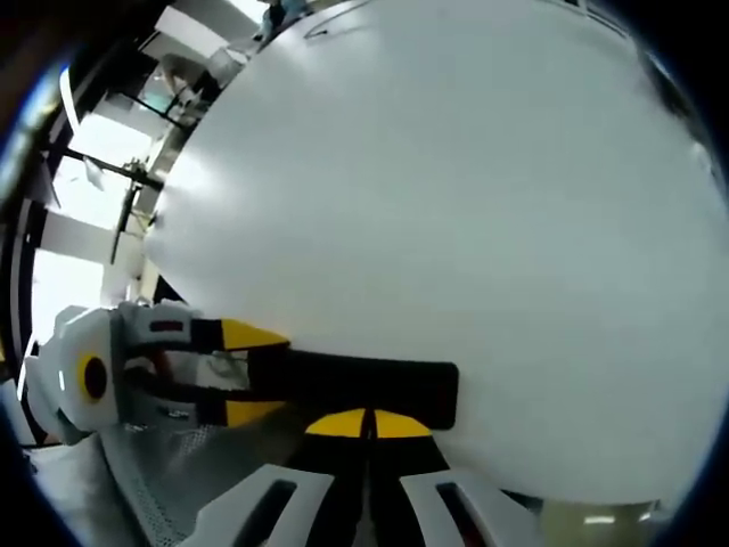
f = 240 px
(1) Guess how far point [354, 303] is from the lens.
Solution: 0.156 metres
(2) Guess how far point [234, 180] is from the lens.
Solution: 0.258 metres
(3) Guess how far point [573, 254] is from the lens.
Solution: 0.102 metres
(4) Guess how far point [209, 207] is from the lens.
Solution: 0.277 metres
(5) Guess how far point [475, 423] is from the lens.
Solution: 0.113 metres
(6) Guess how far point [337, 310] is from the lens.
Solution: 0.160 metres
